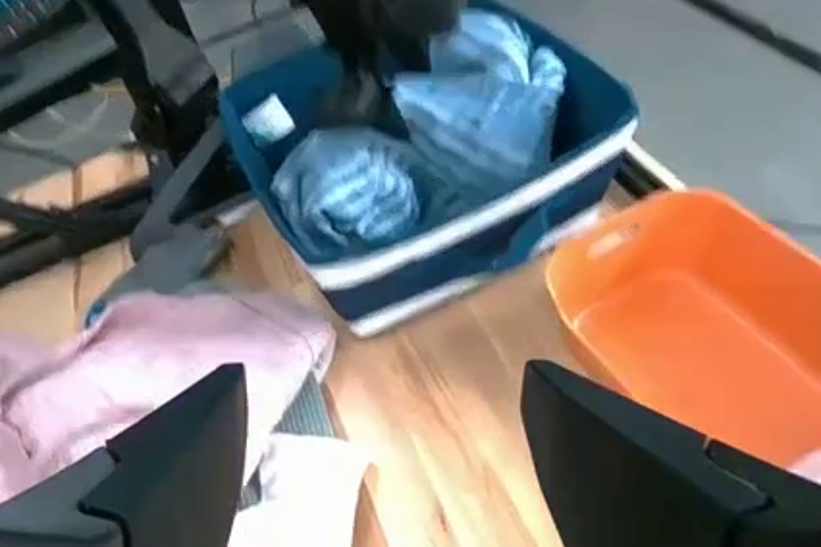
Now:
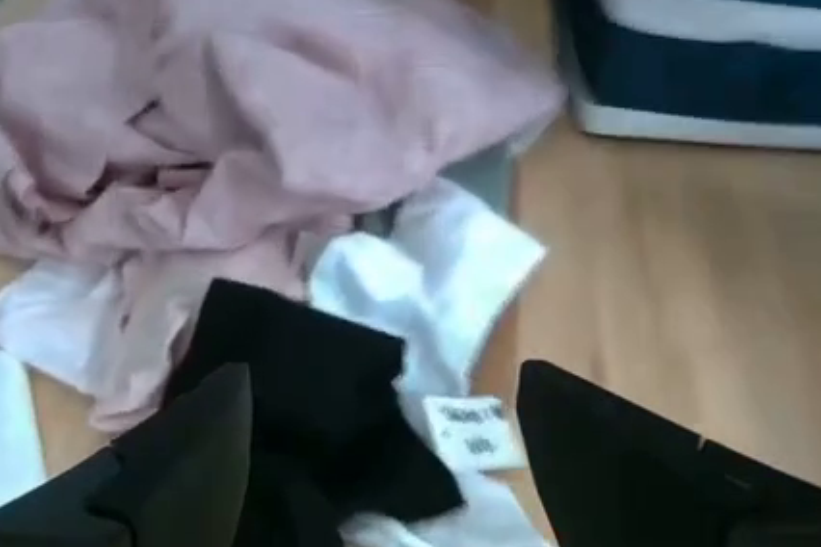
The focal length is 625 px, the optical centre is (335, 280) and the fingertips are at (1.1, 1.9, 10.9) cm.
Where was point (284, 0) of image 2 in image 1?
[103, 390]
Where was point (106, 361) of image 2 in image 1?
out of view
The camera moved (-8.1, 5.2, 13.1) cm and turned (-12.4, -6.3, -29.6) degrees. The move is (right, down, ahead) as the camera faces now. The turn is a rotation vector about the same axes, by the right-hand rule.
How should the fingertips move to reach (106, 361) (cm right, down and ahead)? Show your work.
Same point in image 1: out of view, so can't triangulate
Depth ≈ 31.3 cm
Right of the camera = (x - centre x) * depth / focal length = (106 - 335) * 31.3 / 625 = -11.5 cm
Down from the camera = (y - centre y) * depth / focal length = (361 - 280) * 31.3 / 625 = 4.1 cm
From the fingertips = (right, down, depth) - fingertips = (-11.5, 4.1, 31.3) - (1.1, 1.9, 10.9) = (-12.6, 2.2, 20.4) cm
Would closing now pinch that exact spot? no
